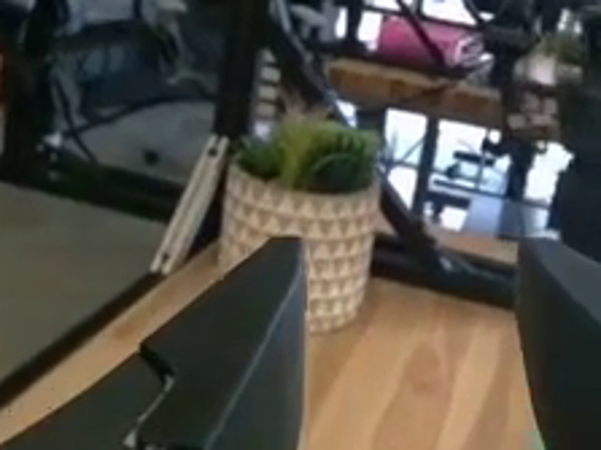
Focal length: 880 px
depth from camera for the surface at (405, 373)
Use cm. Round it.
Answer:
approximately 71cm
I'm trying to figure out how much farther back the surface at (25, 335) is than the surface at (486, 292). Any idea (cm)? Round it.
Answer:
approximately 147cm
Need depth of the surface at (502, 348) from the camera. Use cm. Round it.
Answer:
approximately 77cm
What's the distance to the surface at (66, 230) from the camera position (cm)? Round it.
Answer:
approximately 296cm
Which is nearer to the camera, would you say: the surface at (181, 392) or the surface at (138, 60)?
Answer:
the surface at (181, 392)
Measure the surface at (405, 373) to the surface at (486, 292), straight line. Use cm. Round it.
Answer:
approximately 18cm
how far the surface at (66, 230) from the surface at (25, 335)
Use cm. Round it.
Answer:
approximately 70cm
